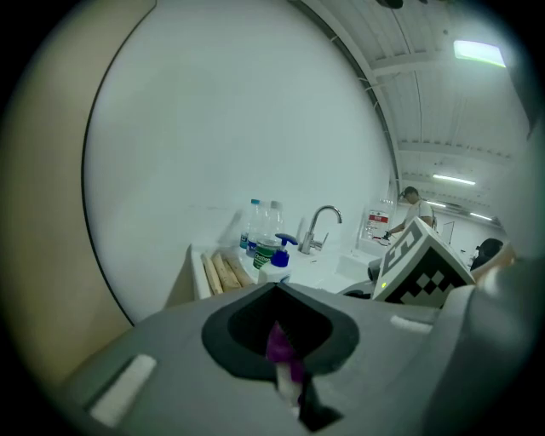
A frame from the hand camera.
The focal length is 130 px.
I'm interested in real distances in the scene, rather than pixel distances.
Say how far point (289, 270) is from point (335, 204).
The segment joining point (289, 270) and point (335, 204) has a length of 75.1 centimeters.

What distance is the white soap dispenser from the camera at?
The white soap dispenser lies at roughly 22.2 centimeters from the camera.

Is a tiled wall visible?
nope

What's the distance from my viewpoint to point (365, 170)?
From the viewpoint of this photo, point (365, 170) is 111.7 centimeters away.

